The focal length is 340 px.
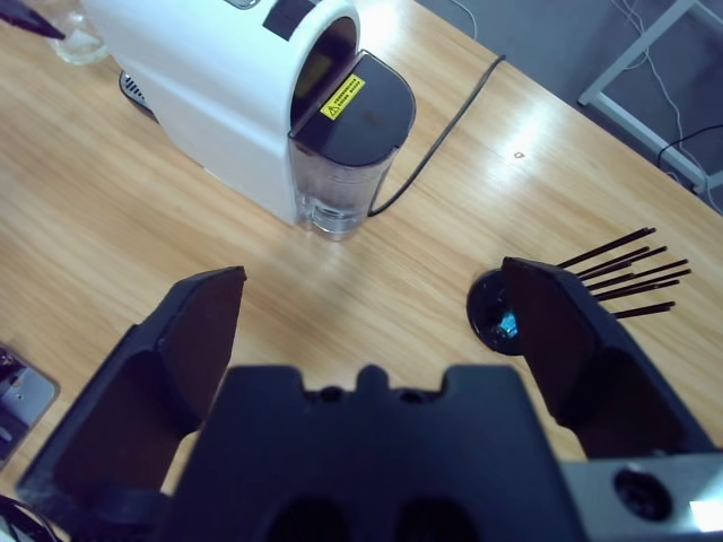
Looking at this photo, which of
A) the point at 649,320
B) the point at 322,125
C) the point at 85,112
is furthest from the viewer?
the point at 649,320

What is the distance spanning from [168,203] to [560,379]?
16.75 inches

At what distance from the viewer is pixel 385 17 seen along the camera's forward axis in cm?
50.3

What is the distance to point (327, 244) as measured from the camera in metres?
0.407

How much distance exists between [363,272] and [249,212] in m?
0.153

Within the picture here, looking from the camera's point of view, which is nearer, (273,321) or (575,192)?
(273,321)

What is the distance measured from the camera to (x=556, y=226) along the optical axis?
0.469 m

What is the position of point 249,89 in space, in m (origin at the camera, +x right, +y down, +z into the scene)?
(-0.082, -0.133, 0.226)

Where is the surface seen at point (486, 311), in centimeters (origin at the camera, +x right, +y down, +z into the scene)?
(14.2, 3.0, 41.2)

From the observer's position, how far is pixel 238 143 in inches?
11.37

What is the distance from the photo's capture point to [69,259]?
35.2 centimetres

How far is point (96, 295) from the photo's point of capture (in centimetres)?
34.8

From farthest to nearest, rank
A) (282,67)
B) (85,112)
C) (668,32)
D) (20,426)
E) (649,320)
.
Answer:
(668,32)
(649,320)
(85,112)
(20,426)
(282,67)

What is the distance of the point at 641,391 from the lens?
0.069 meters

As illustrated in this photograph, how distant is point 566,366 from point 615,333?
1.6 cm

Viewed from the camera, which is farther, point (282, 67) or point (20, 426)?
point (20, 426)

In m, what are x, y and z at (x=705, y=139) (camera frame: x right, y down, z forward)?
(1.767, -0.779, 1.705)

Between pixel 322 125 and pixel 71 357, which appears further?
pixel 71 357

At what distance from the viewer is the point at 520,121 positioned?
50.0 centimetres

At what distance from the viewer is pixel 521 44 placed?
5.268ft

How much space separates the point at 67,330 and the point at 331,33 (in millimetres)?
373

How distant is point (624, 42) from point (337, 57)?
2.347 m

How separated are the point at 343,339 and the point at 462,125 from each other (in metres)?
0.347
